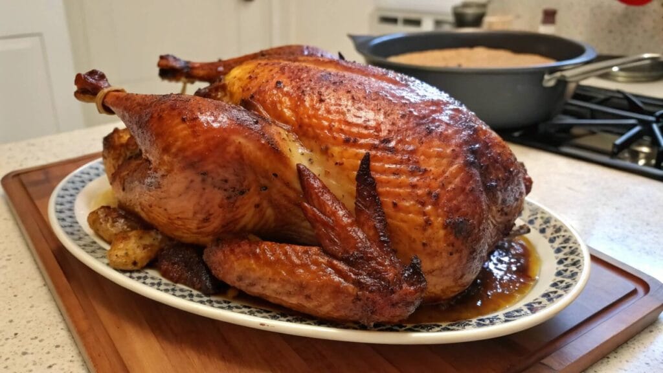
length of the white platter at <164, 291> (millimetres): 409
